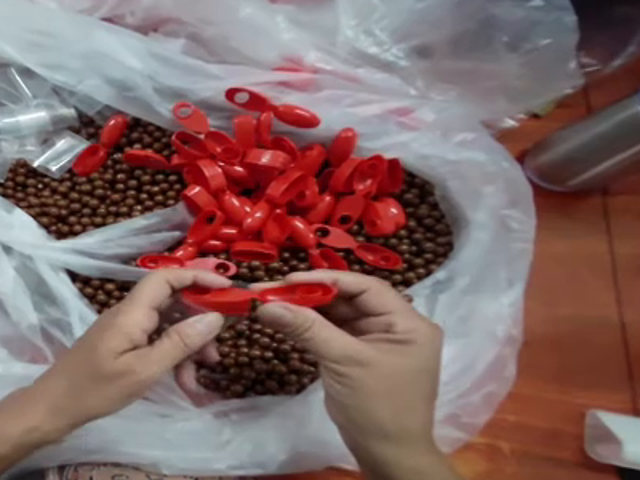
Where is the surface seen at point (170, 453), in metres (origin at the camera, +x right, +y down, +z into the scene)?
(-0.088, 0.181, 0.298)

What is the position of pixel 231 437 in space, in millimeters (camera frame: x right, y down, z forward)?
(-53, 173, 324)

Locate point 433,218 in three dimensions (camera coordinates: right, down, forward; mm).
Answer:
(83, -20, 494)

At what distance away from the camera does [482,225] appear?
454 mm

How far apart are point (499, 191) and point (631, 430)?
0.848 ft

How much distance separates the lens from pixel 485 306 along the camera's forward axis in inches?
17.22

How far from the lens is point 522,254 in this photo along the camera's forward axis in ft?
1.46

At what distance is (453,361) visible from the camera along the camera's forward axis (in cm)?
41.6

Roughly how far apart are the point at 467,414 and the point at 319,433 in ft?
0.43

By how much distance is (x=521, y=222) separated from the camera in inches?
17.40

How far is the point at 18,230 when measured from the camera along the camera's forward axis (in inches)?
13.21

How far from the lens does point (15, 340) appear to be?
0.31 meters

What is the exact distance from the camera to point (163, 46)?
0.41 m

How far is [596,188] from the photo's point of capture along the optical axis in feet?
1.99

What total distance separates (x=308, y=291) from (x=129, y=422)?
0.17m
